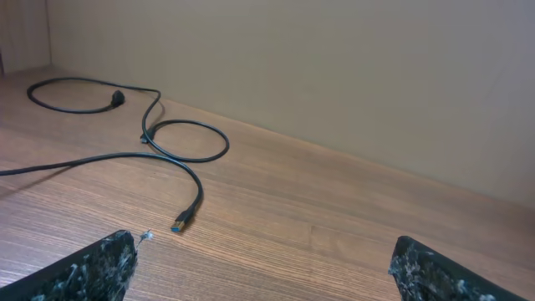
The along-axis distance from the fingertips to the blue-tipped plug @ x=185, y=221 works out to 0.181 m.
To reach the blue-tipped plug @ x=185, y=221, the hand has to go left.
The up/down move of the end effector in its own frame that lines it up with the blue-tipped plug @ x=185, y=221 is 0.144 m down.
